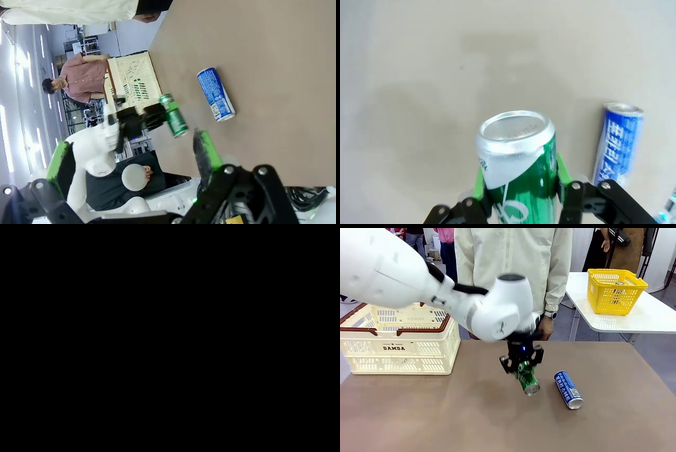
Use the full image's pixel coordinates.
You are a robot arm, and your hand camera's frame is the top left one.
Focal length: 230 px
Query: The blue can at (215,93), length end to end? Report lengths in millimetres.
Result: Approx. 140 mm
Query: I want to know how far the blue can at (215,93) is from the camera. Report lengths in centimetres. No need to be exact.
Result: Approx. 54 cm
